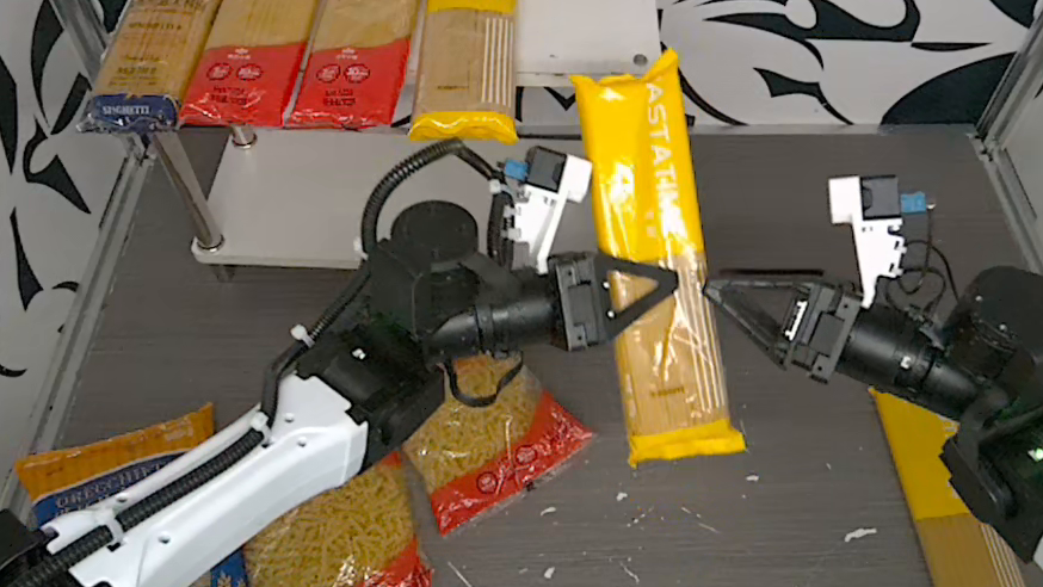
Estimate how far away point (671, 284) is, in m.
0.68
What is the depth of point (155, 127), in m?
0.74
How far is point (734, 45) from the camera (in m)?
1.19
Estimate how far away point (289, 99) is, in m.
0.77
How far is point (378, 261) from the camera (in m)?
0.57
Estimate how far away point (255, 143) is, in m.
1.14
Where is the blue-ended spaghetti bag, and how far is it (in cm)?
(159, 32), 80.1 cm
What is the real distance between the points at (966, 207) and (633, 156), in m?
0.74
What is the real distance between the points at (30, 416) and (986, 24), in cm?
125.9
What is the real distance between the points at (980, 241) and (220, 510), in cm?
100.0
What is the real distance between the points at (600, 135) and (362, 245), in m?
0.21
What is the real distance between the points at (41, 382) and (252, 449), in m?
0.68
